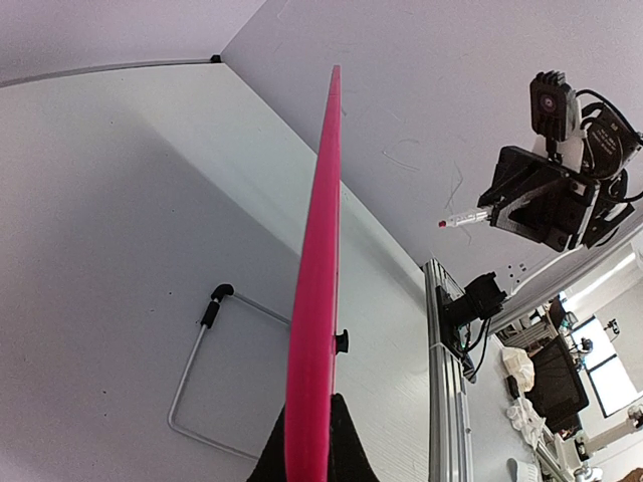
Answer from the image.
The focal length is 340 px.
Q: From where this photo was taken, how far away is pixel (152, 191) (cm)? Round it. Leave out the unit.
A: 34
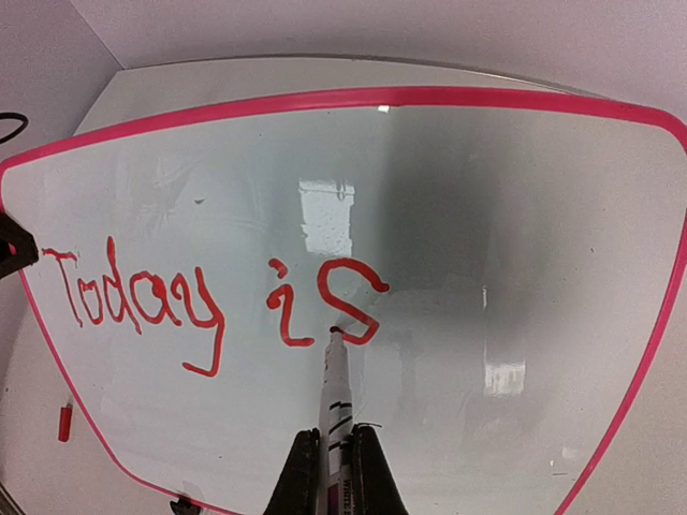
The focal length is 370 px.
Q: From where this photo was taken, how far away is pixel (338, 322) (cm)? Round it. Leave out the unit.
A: 14
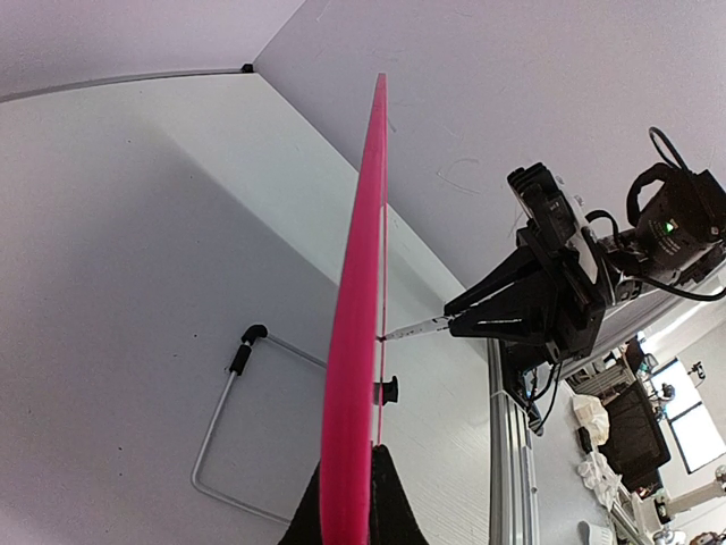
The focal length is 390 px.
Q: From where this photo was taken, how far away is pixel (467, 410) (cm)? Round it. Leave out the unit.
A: 51
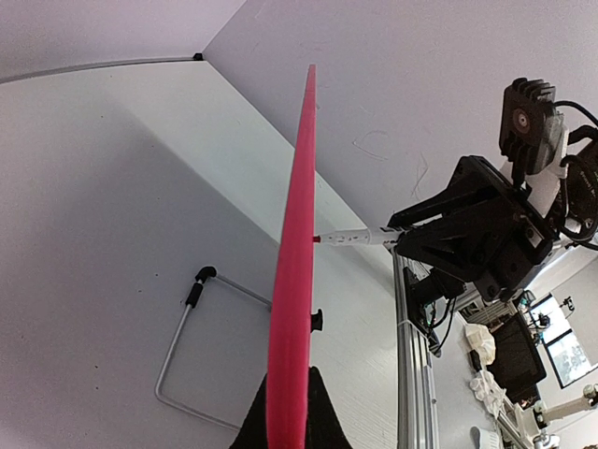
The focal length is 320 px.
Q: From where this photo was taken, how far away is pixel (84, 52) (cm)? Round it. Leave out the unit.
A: 38
